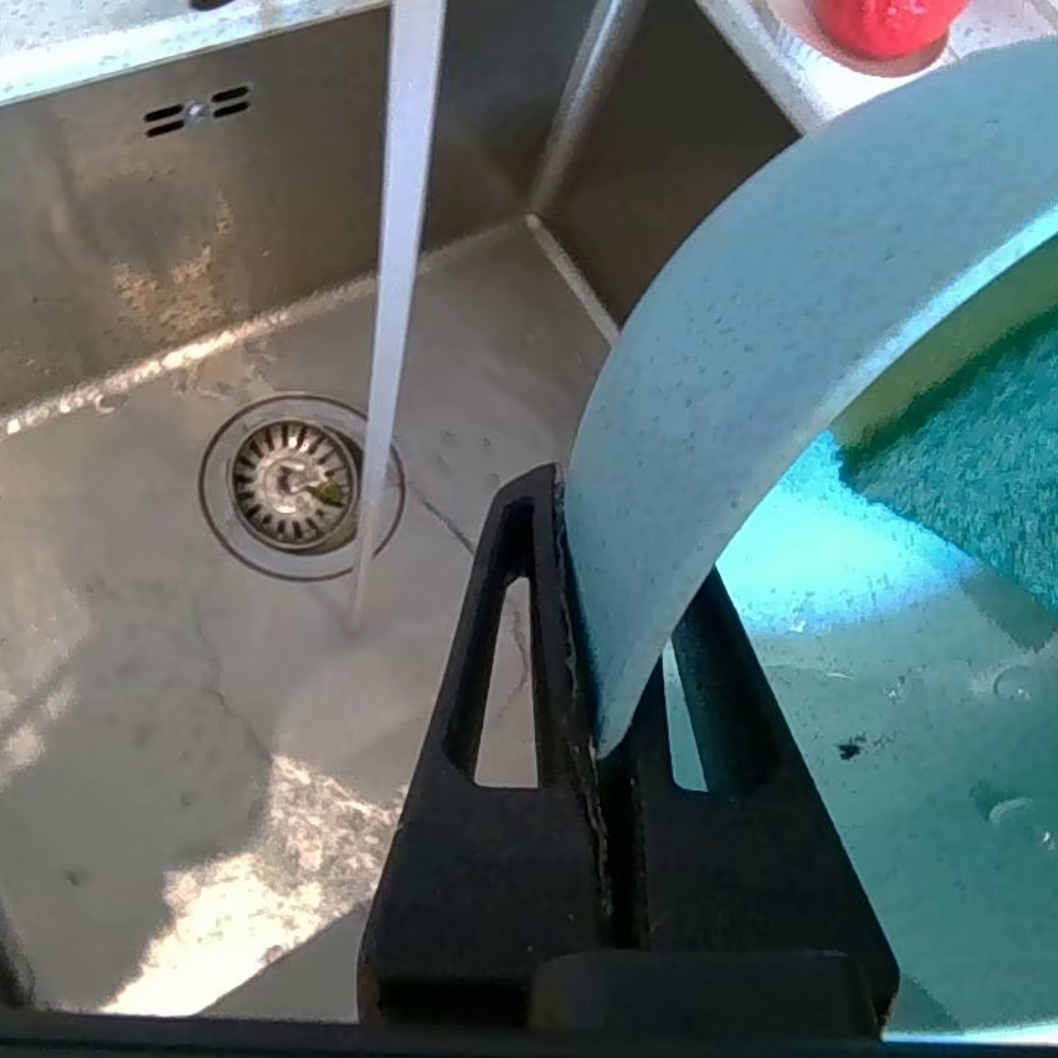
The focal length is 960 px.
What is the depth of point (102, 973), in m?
0.433
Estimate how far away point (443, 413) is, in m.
0.577
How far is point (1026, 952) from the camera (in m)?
0.154
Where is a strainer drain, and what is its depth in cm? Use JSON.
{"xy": [284, 453], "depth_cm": 53.8}
